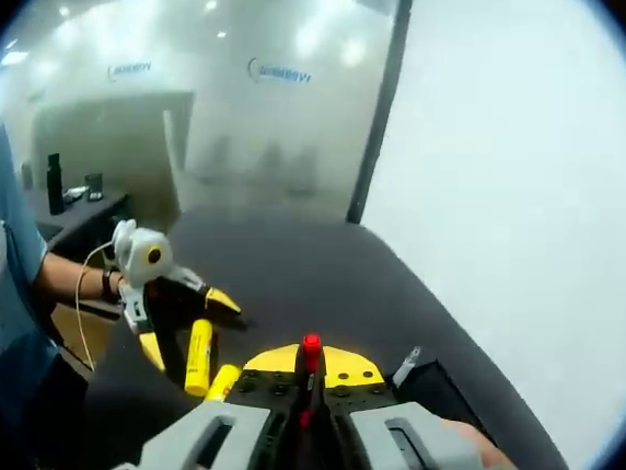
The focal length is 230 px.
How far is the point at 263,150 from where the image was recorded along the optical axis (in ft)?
2.781

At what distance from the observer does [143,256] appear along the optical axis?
24.2 cm

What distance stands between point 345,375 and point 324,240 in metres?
0.661

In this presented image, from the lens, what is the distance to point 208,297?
300 millimetres

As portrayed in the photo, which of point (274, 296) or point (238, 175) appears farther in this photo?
point (238, 175)

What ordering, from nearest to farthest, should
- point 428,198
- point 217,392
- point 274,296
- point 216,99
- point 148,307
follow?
point 217,392 → point 148,307 → point 274,296 → point 428,198 → point 216,99

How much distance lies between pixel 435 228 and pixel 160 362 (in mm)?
660

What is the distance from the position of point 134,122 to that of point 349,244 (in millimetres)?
978

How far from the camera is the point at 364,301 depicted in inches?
18.48

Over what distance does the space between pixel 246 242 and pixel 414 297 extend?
0.455m

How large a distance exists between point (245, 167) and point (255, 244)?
0.414 metres

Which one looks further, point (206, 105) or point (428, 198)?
point (206, 105)

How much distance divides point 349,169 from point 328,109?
0.273 meters

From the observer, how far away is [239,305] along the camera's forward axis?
37.5 centimetres

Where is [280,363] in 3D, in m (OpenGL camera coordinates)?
(-0.013, -0.051, -0.082)

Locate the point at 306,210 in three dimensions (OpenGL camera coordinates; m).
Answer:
(-0.026, 0.105, -1.005)

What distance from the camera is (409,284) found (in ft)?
1.911

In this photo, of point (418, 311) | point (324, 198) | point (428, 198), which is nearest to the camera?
point (418, 311)

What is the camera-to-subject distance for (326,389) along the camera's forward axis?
0.067m

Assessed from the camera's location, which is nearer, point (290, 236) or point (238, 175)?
point (290, 236)

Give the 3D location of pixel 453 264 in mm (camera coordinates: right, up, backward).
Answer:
(352, -72, -502)

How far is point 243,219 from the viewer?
746mm

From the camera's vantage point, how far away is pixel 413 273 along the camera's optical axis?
0.650 meters
